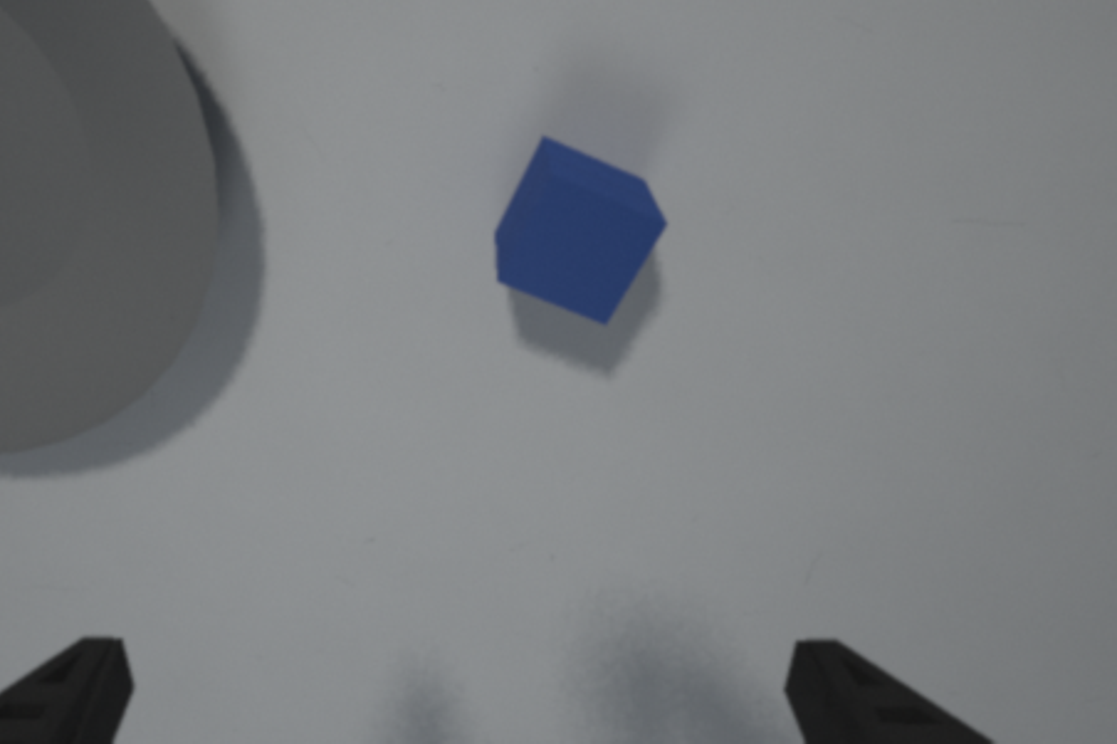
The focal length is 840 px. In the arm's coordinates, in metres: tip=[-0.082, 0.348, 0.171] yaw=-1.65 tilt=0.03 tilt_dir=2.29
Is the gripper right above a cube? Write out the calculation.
Cube: pixel (577, 231)
Where the gripper would land: (466, 241)
Gap right in the picture: about 0.028 m
Gap up in the picture: about 0.017 m
Picture right, in the arm's axes = (cos(yaw), sin(yaw)) = (cos(-1.65), sin(-1.65)) = (-0.079, -0.997)
Picture up, in the arm's axes = (-sin(yaw), cos(yaw)) = (0.997, -0.079)
Move = gap right * picture right + gap up * picture up = 0.028 * (-0.079, -0.997) + 0.017 * (0.997, -0.079) = (0.015, -0.029) m
Goal = tip + move = (-0.082, 0.348) + (0.015, -0.029) = (-0.067, 0.319) m
Length of the move = sqrt(0.015^2 + (-0.029)^2) = 0.033 m
Lined up (within 0.02 m)? 0.033 >= 0.02, so no
